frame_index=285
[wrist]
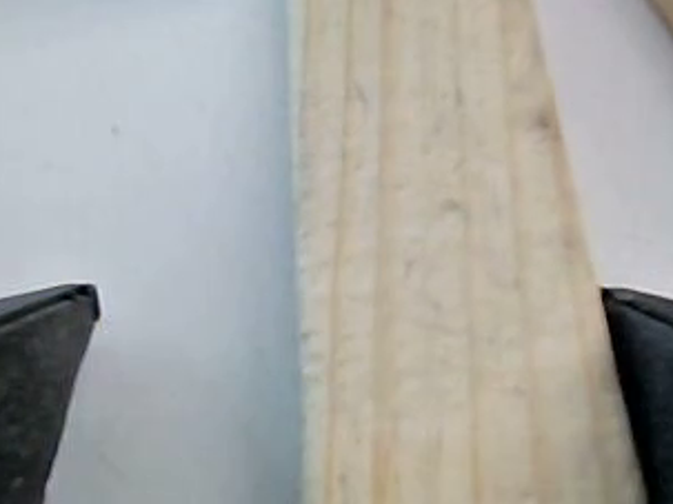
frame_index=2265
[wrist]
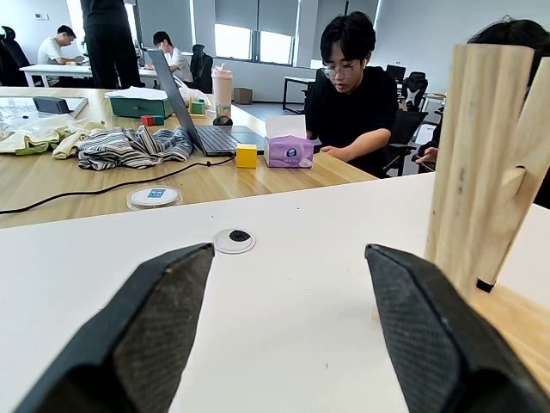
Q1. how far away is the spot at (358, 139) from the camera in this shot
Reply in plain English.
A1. The spot at (358, 139) has a depth from the camera of 101.3 centimeters.

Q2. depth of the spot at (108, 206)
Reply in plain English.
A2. The camera sees the spot at (108, 206) at a depth of 42.4 centimeters.

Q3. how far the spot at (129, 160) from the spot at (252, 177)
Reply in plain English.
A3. A straight line from the spot at (129, 160) to the spot at (252, 177) would be 27.1 centimeters long.

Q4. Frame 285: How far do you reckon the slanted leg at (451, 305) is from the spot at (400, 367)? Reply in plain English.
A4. The estimated distance from the spot at (400, 367) to the slanted leg at (451, 305) is 1.1 centimeters.

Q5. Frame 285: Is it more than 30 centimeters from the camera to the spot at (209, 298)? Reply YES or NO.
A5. NO.

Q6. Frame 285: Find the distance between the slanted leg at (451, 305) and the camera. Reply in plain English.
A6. Along the camera's viewing axis, the slanted leg at (451, 305) is 8.7 centimeters out.

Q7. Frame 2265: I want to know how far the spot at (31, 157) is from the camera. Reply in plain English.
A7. From where the picture was taken, the spot at (31, 157) is about 56.0 centimeters away.

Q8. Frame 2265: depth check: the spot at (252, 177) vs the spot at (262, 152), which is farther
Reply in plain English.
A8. Between the spot at (262, 152) and the spot at (252, 177), the one that lies farther from the camera is the spot at (262, 152).

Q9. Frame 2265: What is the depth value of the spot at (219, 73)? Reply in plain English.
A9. The depth at the spot at (219, 73) is 82.6 centimeters.

